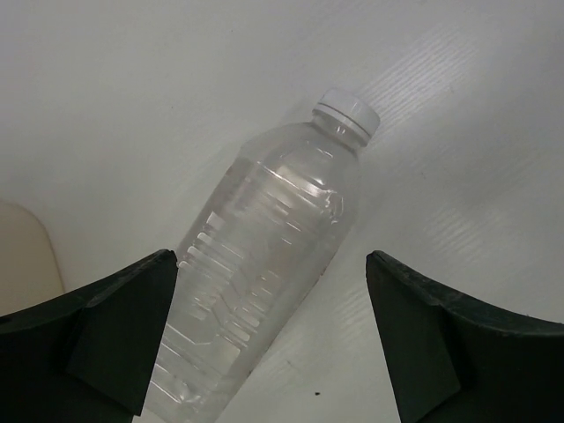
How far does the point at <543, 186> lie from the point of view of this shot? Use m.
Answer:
0.249m
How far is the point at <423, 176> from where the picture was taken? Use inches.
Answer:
10.2in
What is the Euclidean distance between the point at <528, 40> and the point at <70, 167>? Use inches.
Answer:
14.6in
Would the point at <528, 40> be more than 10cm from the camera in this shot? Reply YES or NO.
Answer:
YES
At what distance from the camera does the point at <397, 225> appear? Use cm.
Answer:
26.3cm
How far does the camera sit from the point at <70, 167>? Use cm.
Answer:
29.4cm
